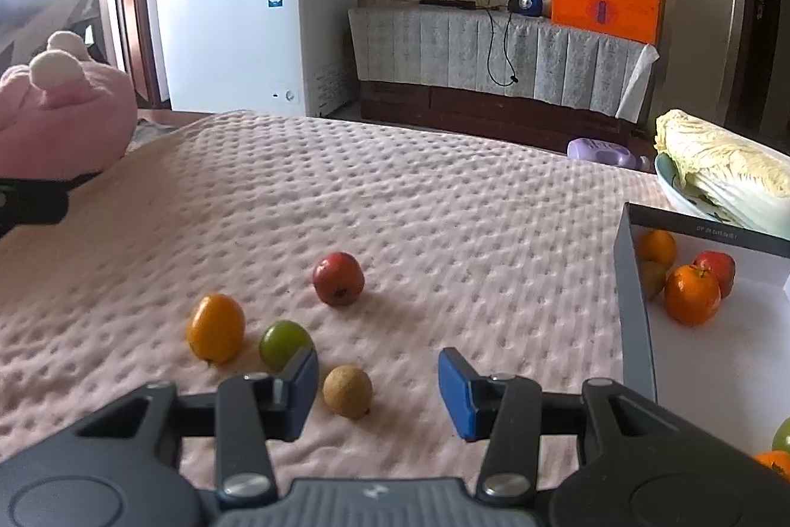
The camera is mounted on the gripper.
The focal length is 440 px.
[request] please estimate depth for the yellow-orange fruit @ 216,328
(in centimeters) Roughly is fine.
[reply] Around 22 centimeters
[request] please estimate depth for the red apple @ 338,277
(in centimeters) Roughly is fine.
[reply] Around 26 centimeters
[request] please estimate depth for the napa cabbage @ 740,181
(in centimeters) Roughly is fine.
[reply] Around 30 centimeters
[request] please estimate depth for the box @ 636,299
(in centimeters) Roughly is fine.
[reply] Around 21 centimeters
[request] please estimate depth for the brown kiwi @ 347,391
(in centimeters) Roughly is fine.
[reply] Around 20 centimeters
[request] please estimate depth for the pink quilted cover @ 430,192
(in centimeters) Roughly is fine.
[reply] Around 39 centimeters
